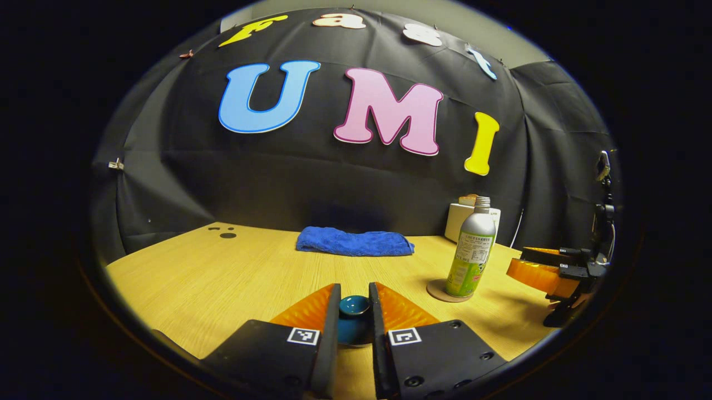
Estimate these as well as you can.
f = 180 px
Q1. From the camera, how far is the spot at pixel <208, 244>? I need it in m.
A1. From the viewpoint of this photo, the spot at pixel <208, 244> is 0.358 meters away.

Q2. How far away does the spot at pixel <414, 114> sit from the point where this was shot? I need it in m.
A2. From the lens, the spot at pixel <414, 114> is about 0.584 meters away.

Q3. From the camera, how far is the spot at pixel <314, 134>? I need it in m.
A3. The depth of the spot at pixel <314, 134> is 0.542 meters.

